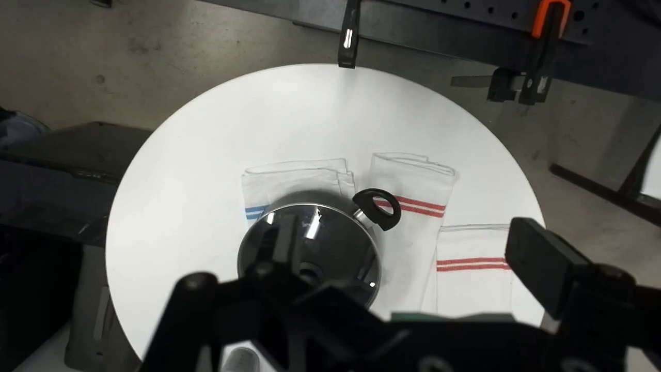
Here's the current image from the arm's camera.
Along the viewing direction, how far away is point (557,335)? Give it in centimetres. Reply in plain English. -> Roughly 8 centimetres from the viewpoint.
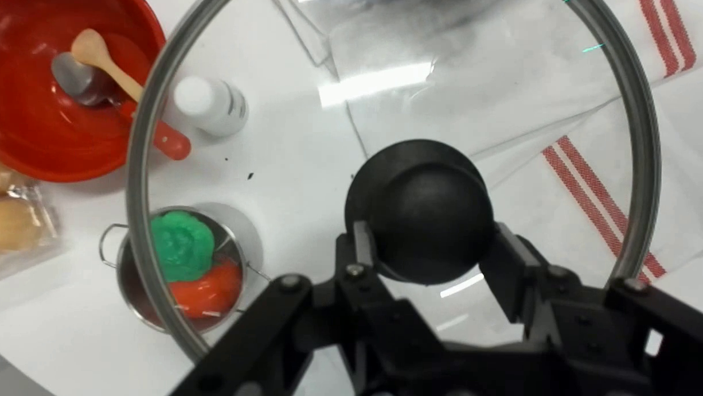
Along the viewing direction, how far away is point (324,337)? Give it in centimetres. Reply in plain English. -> Roughly 12 centimetres from the viewpoint.
